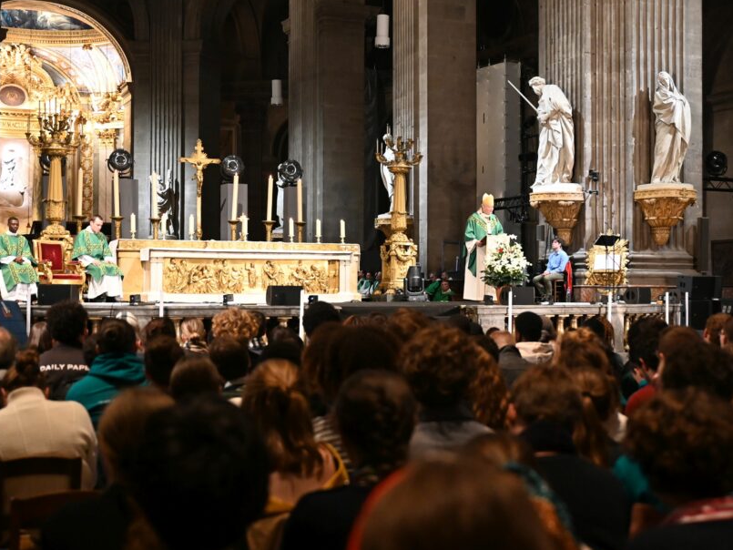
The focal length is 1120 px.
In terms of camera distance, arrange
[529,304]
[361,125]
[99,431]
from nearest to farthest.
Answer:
1. [99,431]
2. [529,304]
3. [361,125]

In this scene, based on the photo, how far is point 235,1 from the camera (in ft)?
108

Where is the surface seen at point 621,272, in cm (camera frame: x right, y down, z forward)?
(363, -3, 1571)

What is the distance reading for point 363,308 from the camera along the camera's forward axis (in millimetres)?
13948

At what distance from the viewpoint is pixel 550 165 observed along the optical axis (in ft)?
54.4

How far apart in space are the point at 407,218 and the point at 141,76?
15.5 metres

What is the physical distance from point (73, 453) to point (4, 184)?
37.3 metres

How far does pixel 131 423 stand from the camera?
3219mm

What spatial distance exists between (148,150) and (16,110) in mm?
11803

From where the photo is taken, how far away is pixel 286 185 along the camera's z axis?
22069mm

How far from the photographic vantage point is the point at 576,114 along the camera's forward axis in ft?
54.7

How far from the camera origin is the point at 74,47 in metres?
41.3

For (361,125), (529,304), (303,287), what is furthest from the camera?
(361,125)

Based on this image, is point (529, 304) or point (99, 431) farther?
point (529, 304)

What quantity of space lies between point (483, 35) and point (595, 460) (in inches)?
1135

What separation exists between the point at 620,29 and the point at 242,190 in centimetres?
921

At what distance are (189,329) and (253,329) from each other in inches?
30.7

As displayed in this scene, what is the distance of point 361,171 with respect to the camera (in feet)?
83.6

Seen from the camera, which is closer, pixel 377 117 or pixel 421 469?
pixel 421 469

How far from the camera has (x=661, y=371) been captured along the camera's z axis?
4172mm

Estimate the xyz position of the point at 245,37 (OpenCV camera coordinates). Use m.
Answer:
(-4.08, -8.01, 37.94)

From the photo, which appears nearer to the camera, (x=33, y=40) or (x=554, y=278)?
(x=554, y=278)

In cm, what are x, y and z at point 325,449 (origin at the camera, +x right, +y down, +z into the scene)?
(-12, 53, 340)
